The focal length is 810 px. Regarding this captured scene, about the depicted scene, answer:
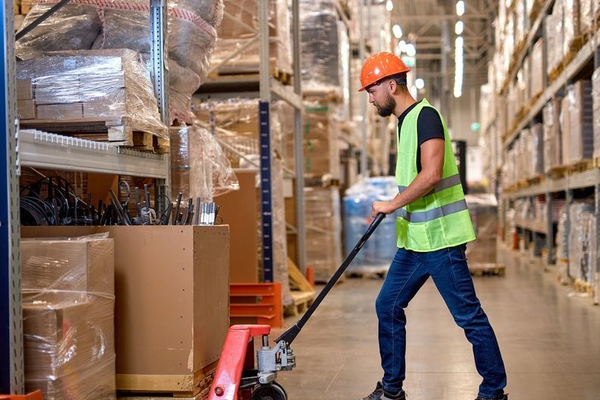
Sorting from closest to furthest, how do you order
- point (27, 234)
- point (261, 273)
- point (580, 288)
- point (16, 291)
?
point (16, 291)
point (27, 234)
point (261, 273)
point (580, 288)

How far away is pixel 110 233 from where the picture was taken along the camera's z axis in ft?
13.5

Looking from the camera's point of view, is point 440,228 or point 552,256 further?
point 552,256

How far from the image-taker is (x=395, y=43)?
25.5 metres

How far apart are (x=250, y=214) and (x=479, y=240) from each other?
621 centimetres

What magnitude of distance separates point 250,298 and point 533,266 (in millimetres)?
8504

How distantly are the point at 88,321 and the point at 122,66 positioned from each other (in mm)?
1391

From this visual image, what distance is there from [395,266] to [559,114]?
7883mm

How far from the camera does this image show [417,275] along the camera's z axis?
429 centimetres

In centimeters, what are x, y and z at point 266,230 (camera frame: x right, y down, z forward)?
(-33, 31, 797)

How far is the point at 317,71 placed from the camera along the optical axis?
11.7m

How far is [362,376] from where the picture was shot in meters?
5.39

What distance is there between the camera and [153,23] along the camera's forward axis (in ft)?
16.1

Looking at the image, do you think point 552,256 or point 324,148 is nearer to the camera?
point 324,148

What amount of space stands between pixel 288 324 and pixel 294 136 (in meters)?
3.09

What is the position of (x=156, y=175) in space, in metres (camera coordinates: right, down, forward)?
(-0.88, -0.15, 4.92)

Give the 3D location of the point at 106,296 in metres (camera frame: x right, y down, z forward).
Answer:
(-0.90, 0.45, 3.74)

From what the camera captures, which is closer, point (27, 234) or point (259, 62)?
point (27, 234)

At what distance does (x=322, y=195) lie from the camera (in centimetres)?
1166

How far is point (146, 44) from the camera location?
5.03 meters

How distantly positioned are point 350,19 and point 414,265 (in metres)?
10.7

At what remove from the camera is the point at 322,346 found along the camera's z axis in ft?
21.8

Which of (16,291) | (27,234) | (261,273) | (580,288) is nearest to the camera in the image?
(16,291)
